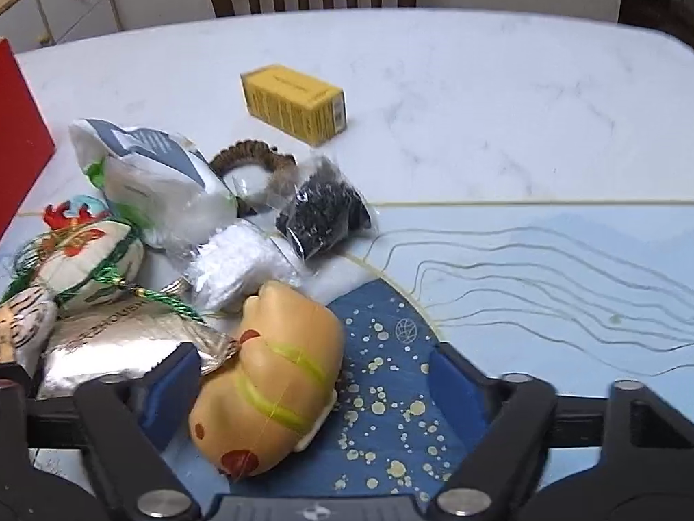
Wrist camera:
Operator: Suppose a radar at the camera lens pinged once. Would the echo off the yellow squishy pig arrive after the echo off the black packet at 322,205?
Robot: No
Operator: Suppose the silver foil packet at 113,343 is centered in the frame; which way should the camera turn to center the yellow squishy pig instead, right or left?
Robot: Right
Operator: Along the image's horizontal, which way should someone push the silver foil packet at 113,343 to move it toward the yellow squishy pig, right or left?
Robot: Right
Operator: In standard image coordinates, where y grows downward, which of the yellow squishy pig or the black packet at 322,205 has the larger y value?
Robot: The yellow squishy pig
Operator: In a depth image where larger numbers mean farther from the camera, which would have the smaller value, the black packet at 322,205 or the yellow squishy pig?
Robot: The yellow squishy pig
